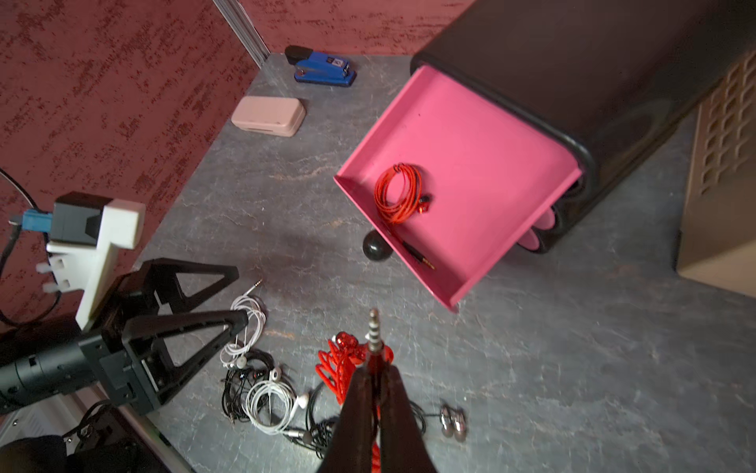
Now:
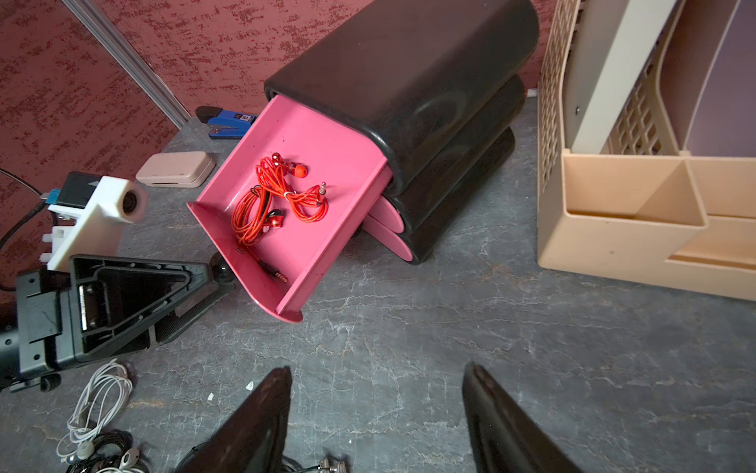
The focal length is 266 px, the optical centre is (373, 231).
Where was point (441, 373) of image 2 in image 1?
[556, 358]
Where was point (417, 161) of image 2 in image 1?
[611, 176]
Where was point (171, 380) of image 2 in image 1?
[297, 318]
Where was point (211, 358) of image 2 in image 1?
[330, 306]
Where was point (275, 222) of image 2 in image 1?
[423, 208]
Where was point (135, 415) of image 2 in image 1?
[271, 341]
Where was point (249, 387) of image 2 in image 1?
[368, 337]
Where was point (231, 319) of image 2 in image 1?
[344, 274]
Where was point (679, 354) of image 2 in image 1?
out of view
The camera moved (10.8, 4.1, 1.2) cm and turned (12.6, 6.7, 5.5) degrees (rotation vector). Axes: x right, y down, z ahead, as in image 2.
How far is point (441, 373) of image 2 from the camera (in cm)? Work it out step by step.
In image 1: (556, 358)
Lens distortion: small, but non-square pixels can throw off triangulation
Depth by eye ≈ 25.6 cm
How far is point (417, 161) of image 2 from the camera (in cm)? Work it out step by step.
In image 1: (611, 176)
Lens distortion: small
With the camera's turn undone = (611, 176) rotated by (-12.6, -6.7, -5.5) degrees = (552, 219)
Parallax in x = 552 − 417 = 135 px
Pixels from centre = 552 − 373 = 179 px
Depth = (focal length × move right − pixels from centre × move ahead) ÷ parallax = (266 × 10.8 − 179 × 1.2) ÷ 135 = (2872.8 − 214.8) ÷ 135 = 2658 ÷ 135 = 19.7 cm
